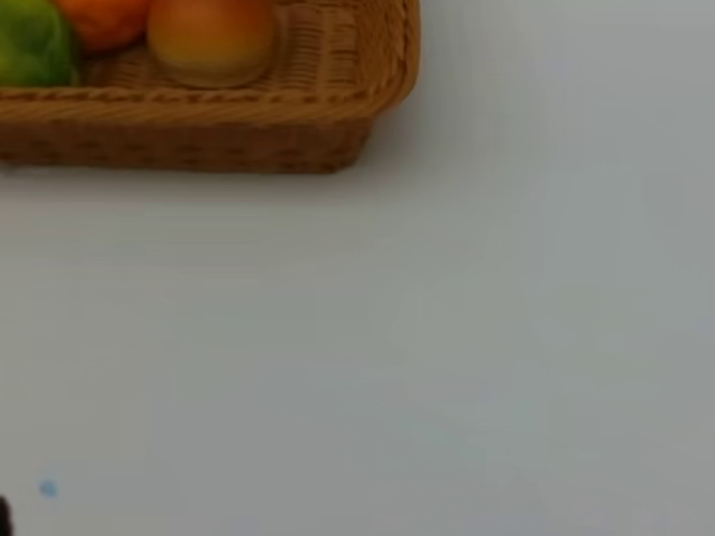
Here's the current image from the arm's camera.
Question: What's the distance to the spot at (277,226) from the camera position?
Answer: 20.9 inches

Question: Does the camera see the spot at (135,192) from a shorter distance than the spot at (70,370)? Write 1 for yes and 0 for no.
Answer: 0

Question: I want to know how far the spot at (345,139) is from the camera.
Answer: 20.3 inches

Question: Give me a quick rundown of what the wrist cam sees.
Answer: A woven brown basket sits at the top left, holding a few rounded items in green, orange and golden-brown. The rest of the view is mostly a bare, pale grey-white surface. There's a small blue spot near the bottom left and a bit of something dark at the left edge.

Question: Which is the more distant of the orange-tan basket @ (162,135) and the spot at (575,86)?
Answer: the spot at (575,86)

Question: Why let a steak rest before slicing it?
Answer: Resting helps the meat hold on to more of its juices when you cut it.

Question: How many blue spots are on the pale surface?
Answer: Just one

